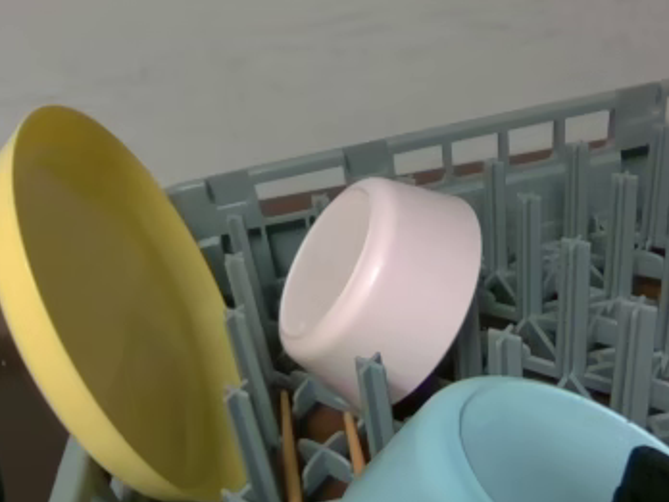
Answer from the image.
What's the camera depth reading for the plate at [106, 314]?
26.1 cm or so.
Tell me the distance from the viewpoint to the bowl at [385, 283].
I'd estimate 26.6 cm.
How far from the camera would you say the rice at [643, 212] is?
I can't spot any rice.
